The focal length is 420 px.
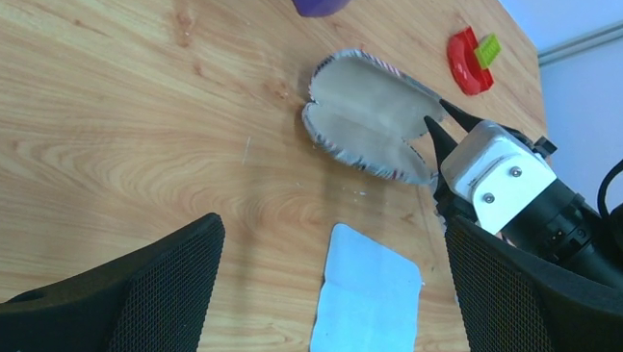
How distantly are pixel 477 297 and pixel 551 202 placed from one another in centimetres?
18.8

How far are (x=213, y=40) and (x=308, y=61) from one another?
0.098 metres

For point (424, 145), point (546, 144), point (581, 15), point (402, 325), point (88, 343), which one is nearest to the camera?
point (88, 343)

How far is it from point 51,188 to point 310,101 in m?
0.206

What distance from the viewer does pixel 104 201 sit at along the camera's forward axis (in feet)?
0.784

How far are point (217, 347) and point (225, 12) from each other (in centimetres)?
24.3

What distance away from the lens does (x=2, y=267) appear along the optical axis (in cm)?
20.3

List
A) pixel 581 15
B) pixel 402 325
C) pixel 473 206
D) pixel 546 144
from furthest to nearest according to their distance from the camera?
pixel 581 15 > pixel 402 325 > pixel 546 144 > pixel 473 206

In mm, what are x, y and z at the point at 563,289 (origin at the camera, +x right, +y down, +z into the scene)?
(50, 23, 80)

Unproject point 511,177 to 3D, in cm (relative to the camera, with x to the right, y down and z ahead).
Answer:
(10.6, 0.1, 21.3)

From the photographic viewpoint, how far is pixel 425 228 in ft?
1.492

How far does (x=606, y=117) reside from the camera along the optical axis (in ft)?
2.664

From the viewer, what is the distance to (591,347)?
6.4 cm

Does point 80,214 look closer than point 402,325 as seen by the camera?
Yes

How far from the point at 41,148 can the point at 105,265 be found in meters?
0.158

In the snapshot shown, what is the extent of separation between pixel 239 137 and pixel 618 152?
0.806 metres

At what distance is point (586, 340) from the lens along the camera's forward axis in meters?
0.065

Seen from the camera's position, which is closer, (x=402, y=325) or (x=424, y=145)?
(x=402, y=325)

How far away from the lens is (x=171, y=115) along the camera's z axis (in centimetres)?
27.7

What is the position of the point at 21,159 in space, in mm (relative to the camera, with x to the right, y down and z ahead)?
(-146, -9, 216)

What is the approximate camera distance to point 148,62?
27.3cm

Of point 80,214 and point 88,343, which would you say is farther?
point 80,214

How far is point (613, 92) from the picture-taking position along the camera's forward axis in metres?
0.816
